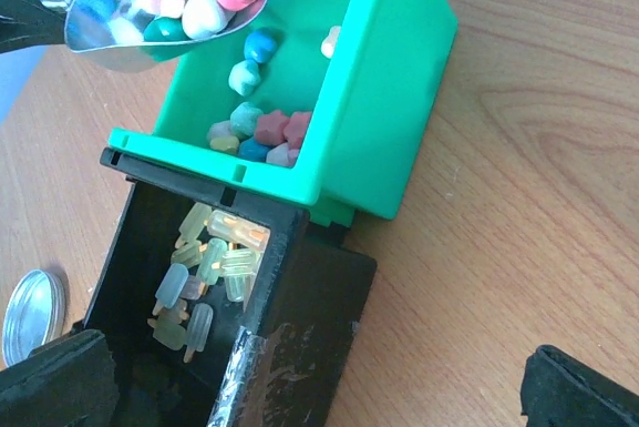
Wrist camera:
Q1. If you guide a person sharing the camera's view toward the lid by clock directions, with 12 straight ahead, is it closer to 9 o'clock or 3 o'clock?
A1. 9 o'clock.

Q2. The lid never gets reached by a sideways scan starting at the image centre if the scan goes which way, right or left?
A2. Right.

